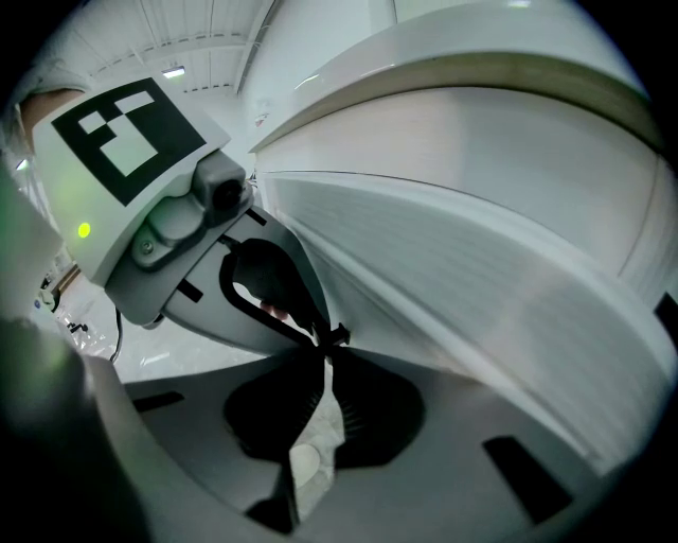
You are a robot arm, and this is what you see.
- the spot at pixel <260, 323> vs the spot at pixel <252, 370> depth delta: 2.2 cm.
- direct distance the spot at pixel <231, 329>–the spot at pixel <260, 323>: 1.6 cm.
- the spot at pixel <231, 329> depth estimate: 7.5 cm.
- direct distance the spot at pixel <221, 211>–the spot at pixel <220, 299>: 4.6 cm.
